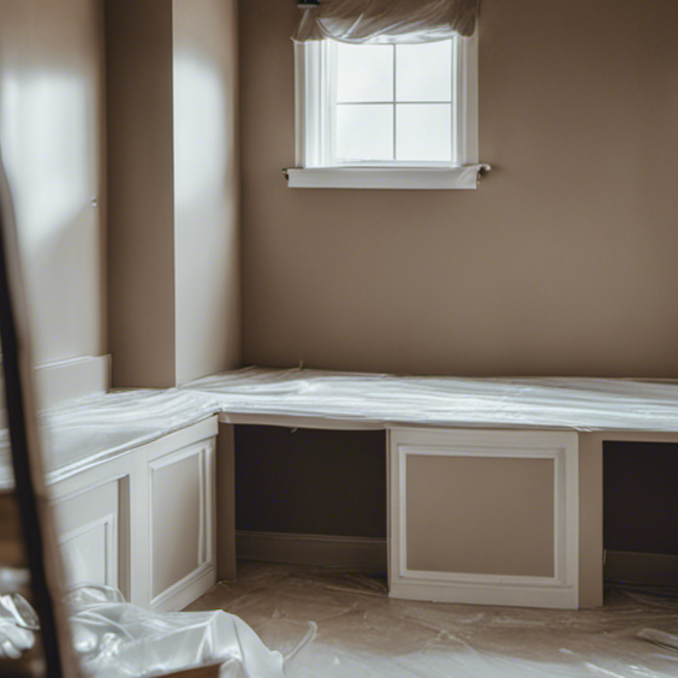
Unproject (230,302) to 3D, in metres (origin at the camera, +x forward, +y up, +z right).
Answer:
(4.85, 0.16, -0.47)

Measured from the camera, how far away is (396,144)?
4.69m

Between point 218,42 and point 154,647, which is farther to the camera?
point 218,42

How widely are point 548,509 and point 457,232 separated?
52.1 inches

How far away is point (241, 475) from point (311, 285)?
2.87ft

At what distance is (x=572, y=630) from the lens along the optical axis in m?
3.66

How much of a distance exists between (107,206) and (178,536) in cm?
140

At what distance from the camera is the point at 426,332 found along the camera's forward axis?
4.67m

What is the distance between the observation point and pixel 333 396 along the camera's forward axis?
415 centimetres

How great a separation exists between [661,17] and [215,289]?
2170 mm

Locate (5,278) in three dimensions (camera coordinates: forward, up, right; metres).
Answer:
(0.96, 0.05, -0.28)

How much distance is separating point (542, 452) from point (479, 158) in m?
1.41

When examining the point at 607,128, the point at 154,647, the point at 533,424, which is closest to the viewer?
the point at 154,647

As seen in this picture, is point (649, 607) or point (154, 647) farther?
point (649, 607)

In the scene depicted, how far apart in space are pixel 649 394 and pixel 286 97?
2034mm

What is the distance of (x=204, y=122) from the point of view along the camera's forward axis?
4.59 m

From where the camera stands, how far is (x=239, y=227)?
491 centimetres

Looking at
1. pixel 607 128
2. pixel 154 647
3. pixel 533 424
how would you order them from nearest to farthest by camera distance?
1. pixel 154 647
2. pixel 533 424
3. pixel 607 128

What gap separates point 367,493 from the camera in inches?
182

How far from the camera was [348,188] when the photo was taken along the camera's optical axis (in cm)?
469

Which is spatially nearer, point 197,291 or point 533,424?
point 533,424

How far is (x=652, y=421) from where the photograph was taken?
360 cm

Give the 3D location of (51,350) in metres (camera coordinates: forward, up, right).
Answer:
(4.12, -0.04, -1.05)
